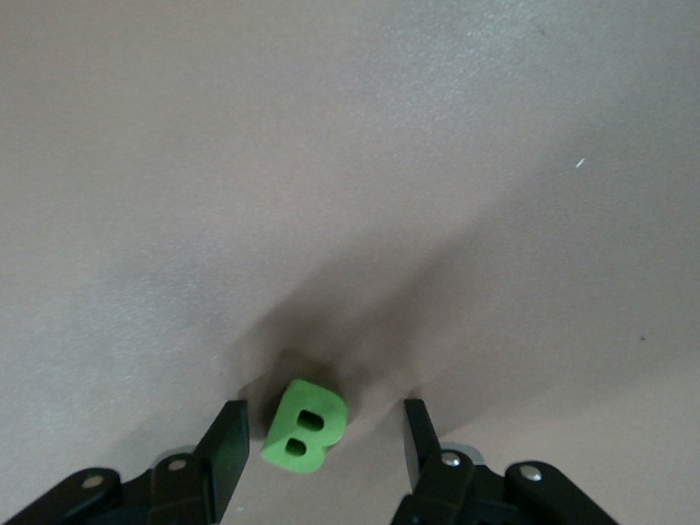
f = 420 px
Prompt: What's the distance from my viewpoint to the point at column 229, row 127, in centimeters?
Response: 13.8 cm

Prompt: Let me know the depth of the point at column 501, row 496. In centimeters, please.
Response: 10.4 cm

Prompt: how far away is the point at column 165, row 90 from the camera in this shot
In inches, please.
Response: 5.4 in

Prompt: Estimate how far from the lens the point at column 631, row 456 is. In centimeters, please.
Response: 15.5 cm

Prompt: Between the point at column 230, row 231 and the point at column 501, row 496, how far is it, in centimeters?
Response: 11.2 cm

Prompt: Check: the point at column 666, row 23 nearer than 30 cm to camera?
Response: yep

